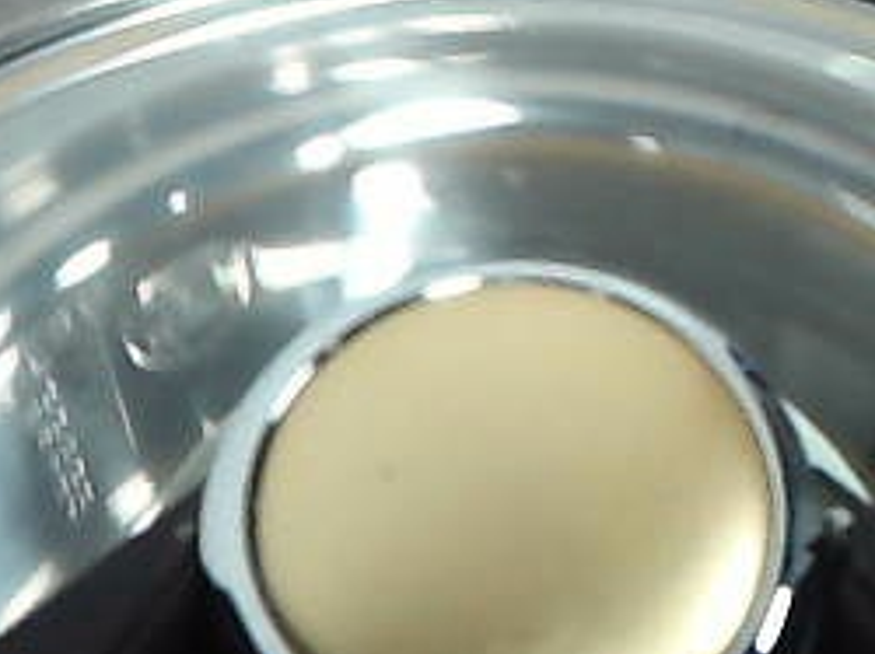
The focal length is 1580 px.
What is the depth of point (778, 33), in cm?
22.1
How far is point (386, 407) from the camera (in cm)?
10.9
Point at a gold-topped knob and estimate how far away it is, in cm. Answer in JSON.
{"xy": [512, 533], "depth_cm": 10.3}
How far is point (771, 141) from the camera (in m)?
0.217
